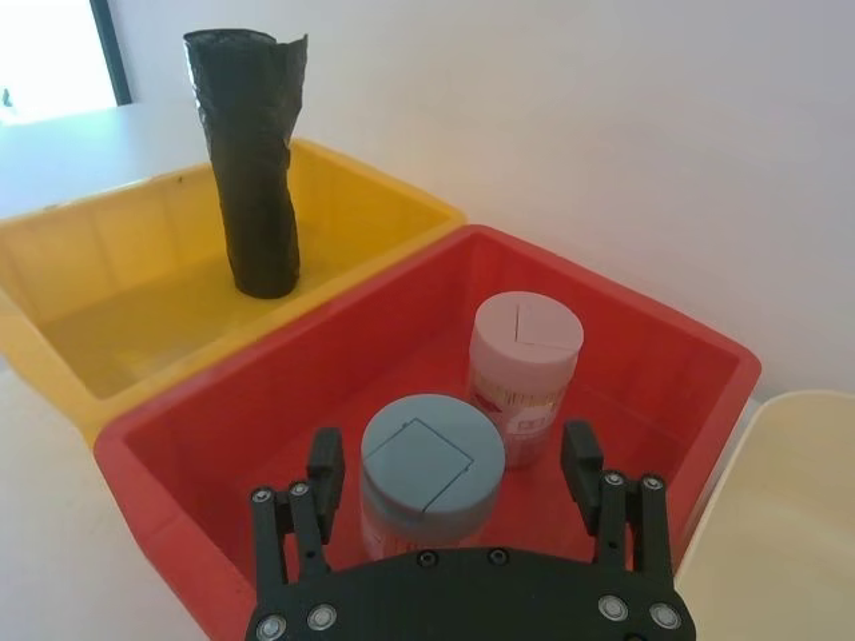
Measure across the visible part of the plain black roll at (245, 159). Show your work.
Actual span ≈ 16.1 cm
Endpoints: (245, 30), (245, 294)
Apparent span = 294 − 30 = 264 px
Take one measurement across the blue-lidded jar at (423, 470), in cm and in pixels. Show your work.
Actual span ≈ 4.6 cm
Endpoints: (362, 470), (504, 470)
Apparent span = 504 − 362 = 142 px
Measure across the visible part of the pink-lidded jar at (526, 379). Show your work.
Actual span ≈ 4.4 cm
Endpoints: (470, 361), (563, 392)
Apparent span = √((563 − 470)² + (392 − 361)²) = 98 px
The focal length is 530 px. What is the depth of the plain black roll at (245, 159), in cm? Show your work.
Distance = focal length × actual span ÷ apparent span = 530 × 16.1 ÷ 264 = 32.3 cm
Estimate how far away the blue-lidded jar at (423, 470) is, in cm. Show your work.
Distance = focal length × actual span ÷ apparent span = 530 × 4.6 ÷ 142 = 17.2 cm
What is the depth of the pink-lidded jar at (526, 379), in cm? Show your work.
Distance = focal length × actual span ÷ apparent span = 530 × 4.4 ÷ 98 = 23.8 cm
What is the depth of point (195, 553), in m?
0.158
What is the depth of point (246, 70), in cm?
26.1
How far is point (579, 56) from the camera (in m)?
0.316
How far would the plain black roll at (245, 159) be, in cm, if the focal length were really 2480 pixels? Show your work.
Distance = focal length × actual span ÷ apparent span = 2480 × 16.1 ÷ 264 = 151.2 cm
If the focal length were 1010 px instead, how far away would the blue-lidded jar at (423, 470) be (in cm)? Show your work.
Distance = focal length × actual span ÷ apparent span = 1010 × 4.6 ÷ 142 = 32.7 cm
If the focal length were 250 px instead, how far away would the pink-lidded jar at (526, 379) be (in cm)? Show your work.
Distance = focal length × actual span ÷ apparent span = 250 × 4.4 ÷ 98 = 11.2 cm
